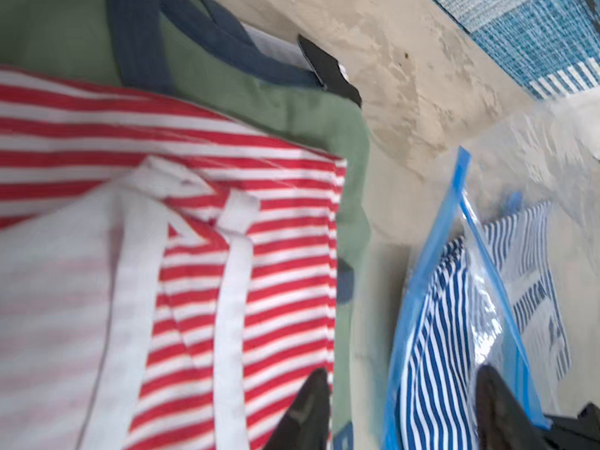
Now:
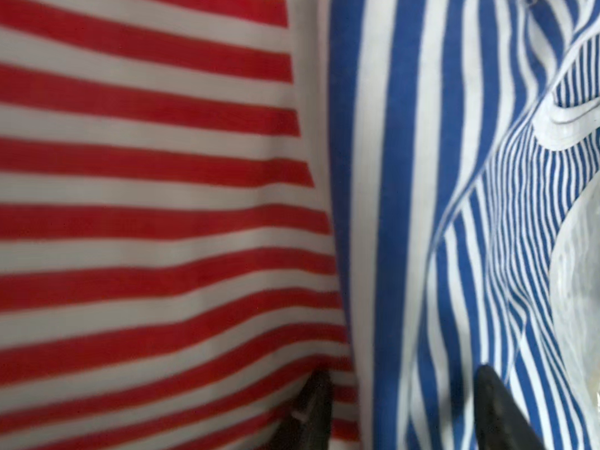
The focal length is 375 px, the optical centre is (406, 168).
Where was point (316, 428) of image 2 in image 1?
on the gripper
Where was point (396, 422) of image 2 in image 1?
out of view
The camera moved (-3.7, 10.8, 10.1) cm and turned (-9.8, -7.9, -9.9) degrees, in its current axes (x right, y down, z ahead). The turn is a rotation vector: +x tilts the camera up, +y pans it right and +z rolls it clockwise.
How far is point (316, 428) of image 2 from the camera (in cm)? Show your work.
Same point in image 1: it moves with the camera, so can't triangulate
Estimated depth ≈ 7.5 cm
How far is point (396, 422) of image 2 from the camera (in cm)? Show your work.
Same point in image 1: out of view, so can't triangulate
Estimated depth ≈ 7.7 cm
